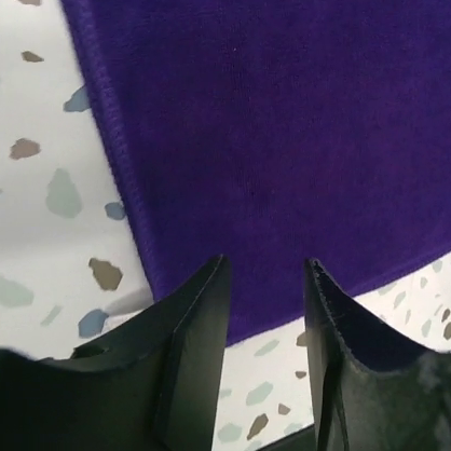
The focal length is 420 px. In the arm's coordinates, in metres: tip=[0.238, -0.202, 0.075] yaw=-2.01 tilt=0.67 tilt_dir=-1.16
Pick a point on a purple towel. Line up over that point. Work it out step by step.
Purple towel: pixel (330, 97)
Where the gripper would land: (210, 207)
Gap right in the picture ≈ 0.063 m
Gap up in the picture ≈ 0.047 m
Picture right, in the arm's axes = (cos(yaw), sin(yaw)) = (cos(-2.01), sin(-2.01)) = (-0.425, -0.905)
Picture up, in the arm's axes = (-sin(yaw), cos(yaw)) = (0.905, -0.425)
Move = gap right × picture right + gap up × picture up = 0.063 × (-0.425, -0.905) + 0.047 × (0.905, -0.425) = (0.016, -0.077) m
Goal = tip + move = (0.238, -0.202) + (0.016, -0.077) = (0.254, -0.279) m
Length of the move = √(0.016² + (-0.077)²) = 0.079 m
Lined up already (within 0.02 m)? 0.079 ≥ 0.02, so no
